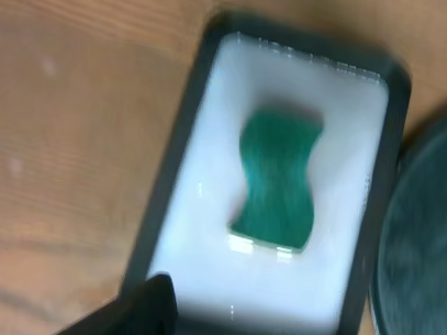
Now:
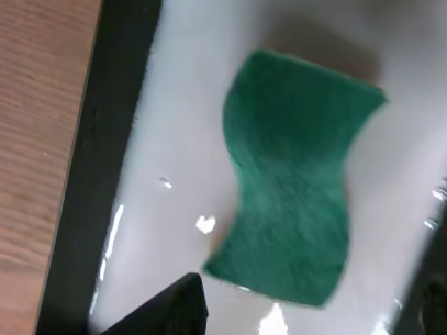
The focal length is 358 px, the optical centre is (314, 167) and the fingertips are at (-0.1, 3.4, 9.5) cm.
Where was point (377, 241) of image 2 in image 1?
[332, 217]
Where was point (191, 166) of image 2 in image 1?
[217, 175]
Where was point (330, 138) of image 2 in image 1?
[297, 151]
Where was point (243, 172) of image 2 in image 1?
[250, 174]
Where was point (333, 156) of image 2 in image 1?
[300, 160]
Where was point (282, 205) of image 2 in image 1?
[273, 190]
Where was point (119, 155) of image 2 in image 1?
[175, 170]
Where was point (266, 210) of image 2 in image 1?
[265, 193]
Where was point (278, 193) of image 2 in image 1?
[271, 184]
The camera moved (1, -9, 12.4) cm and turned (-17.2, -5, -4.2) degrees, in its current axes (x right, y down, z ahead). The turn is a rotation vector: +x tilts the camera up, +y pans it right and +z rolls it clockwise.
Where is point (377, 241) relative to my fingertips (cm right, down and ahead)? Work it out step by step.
Match in image 1: (332, 217)
Lens distortion: small
Without the rotation = (332, 217) rotated by (17.2, 5, 4.2) degrees = (364, 111)
Shift in y = 111 − 241 = -130 px
Pixels from centre = 111 − 167 = -56 px
Depth = (focal length × move down − pixels from centre × move ahead) ÷ shift = (358 × (-9) − (-56) × 12.4) ÷ (-130) = (-3222 − (-694.4)) ÷ (-130) = -2527.6 ÷ (-130) = 19.4 cm
Right of the camera = (x − centre x) × depth ÷ focal length = (377 − 314) × 19.4 ÷ 358 = 3.4 cm
Down from the camera = (y − centre y) × depth ÷ focal length = (241 − 167) × 19.4 ÷ 358 = 4.0 cm
Offset = (right, down, depth) − fingertips = (3.4, 4.0, 19.4) − (-0.1, 3.4, 9.5) = (3.5, 0.6, 9.9) cm
Would closing now pinch that exact spot? no
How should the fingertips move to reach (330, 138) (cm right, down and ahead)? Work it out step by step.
Match in image 1: (297, 151)
Lens distortion: small
Without the rotation = (297, 151) rotated by (17.2, 5, 4.2) degrees = (334, 38)
Shift in y = 38 − 138 = -100 px
Pixels from centre = 38 − 167 = -129 px
Depth = (focal length × move down − pixels from centre × move ahead) ÷ shift = (358 × (-9) − (-129) × 12.4) ÷ (-100) = (-3222 − (-1599.6)) ÷ (-100) = -1622.4 ÷ (-100) = 16.2 cm
Right of the camera = (x − centre x) × depth ÷ focal length = (330 − 314) × 16.2 ÷ 358 = 0.7 cm
Down from the camera = (y − centre y) × depth ÷ focal length = (138 − 167) × 16.2 ÷ 358 = -1.3 cm
Offset = (right, down, depth) − fingertips = (0.7, -1.3, 16.2) − (-0.1, 3.4, 9.5) = (0.8, -4.7, 6.7) cm
Would closing now pinch that exact spot? no
